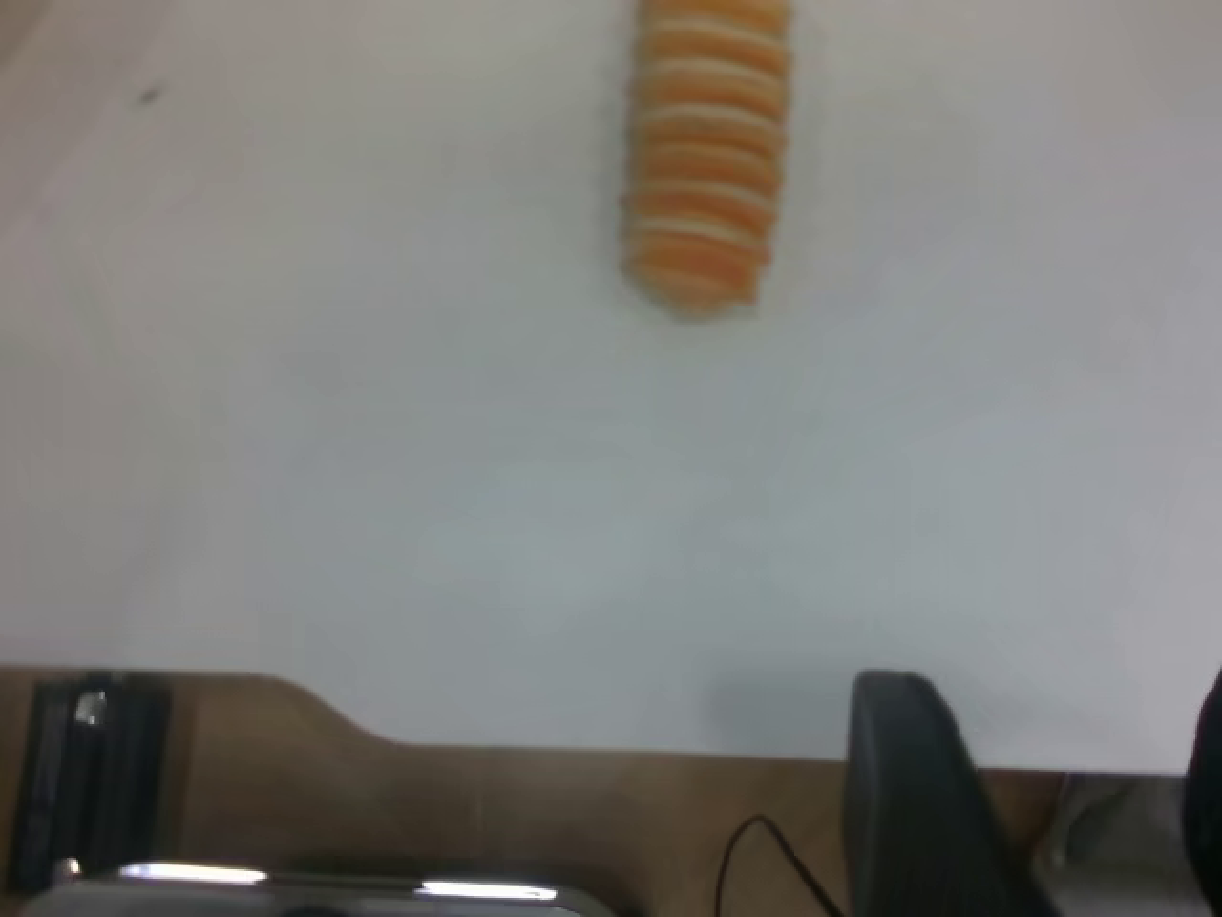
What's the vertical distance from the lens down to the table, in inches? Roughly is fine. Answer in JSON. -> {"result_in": 18}
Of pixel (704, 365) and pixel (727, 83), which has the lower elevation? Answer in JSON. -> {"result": "pixel (704, 365)"}
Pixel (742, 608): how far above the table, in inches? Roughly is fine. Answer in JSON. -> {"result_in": 0}
